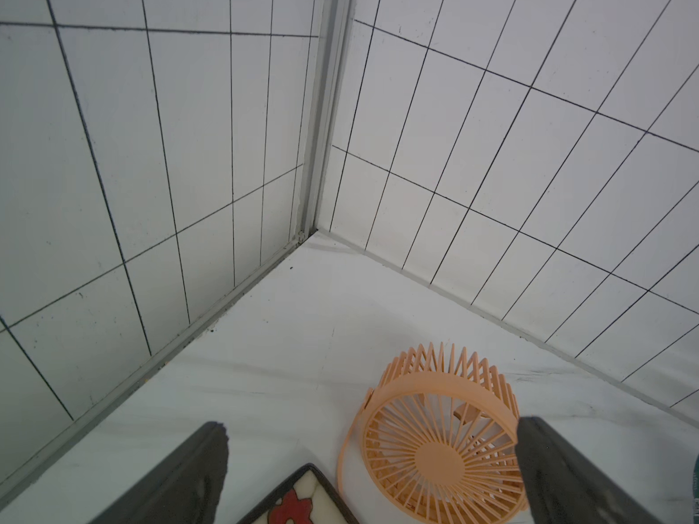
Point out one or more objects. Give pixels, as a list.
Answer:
- orange fan [441,456]

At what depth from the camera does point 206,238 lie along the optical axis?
1.276ft

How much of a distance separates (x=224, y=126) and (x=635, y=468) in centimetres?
62.1

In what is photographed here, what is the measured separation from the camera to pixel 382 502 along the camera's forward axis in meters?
0.267

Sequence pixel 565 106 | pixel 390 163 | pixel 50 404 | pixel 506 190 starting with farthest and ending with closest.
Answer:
1. pixel 390 163
2. pixel 506 190
3. pixel 565 106
4. pixel 50 404

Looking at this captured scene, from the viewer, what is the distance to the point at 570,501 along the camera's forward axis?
7.1 centimetres

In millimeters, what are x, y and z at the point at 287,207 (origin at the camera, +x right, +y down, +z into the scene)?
(-109, -90, 523)

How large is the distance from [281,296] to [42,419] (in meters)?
0.251

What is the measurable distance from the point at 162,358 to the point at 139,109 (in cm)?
27.1

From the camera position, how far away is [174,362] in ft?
1.023

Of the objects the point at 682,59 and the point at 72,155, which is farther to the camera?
the point at 682,59

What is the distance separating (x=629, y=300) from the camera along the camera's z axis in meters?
0.404

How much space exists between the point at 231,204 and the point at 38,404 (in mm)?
266

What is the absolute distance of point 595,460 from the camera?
0.355m

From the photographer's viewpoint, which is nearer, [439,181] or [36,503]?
[36,503]

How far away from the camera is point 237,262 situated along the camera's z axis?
0.459 metres

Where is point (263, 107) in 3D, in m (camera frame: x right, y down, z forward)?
(-0.110, -0.186, 0.382)

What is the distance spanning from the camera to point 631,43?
12.22 inches
